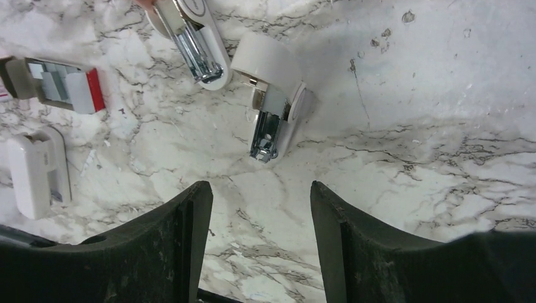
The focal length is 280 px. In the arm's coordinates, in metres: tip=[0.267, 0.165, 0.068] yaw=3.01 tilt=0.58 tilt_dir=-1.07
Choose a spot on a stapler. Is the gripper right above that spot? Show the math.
Stapler: pixel (276, 120)
Where the gripper would land: (290, 150)
Gap right in the image ≈ -0.004 m
Gap up in the image ≈ 0.028 m
Image right, in the arm's axes = (cos(yaw), sin(yaw)) = (cos(3.01), sin(3.01)) = (-0.991, 0.131)
Image up, in the arm's axes = (-sin(yaw), cos(yaw)) = (-0.131, -0.991)
Move = gap right * image right + gap up * image up = -0.004 * (-0.991, 0.131) + 0.028 * (-0.131, -0.991) = (0.000, -0.028) m
Target = tip + move = (0.267, 0.165) + (0.000, -0.028) = (0.267, 0.137) m
Distance to move = sqrt(0.000^2 + (-0.028)^2) = 0.028 m
Lined up (within 0.02 m)? 0.028 >= 0.02, so no
